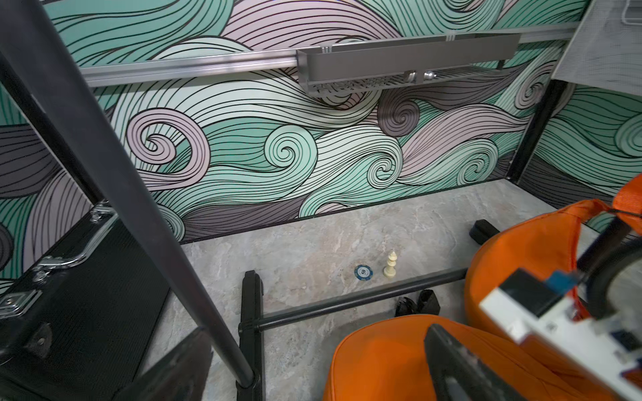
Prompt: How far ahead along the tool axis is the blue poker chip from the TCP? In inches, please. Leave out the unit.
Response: 12.8

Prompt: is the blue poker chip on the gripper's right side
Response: yes

